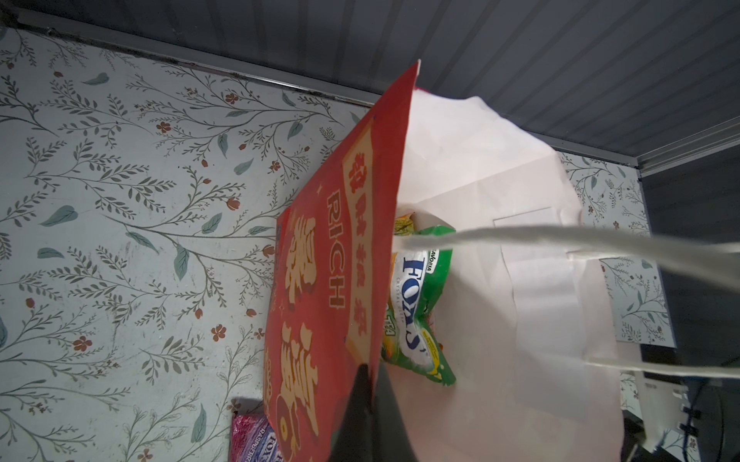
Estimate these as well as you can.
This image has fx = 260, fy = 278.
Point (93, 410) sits 0.26 meters from the camera.
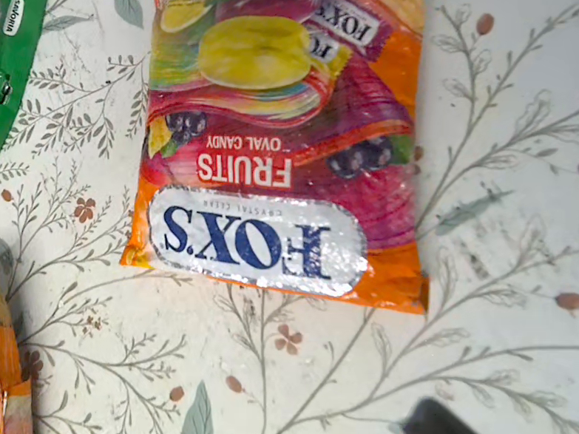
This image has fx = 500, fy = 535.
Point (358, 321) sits 0.23 meters from the camera.
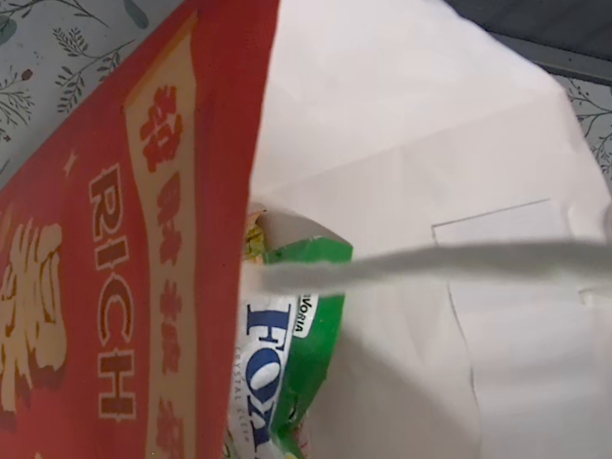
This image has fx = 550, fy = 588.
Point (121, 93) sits 0.12 meters from the camera.
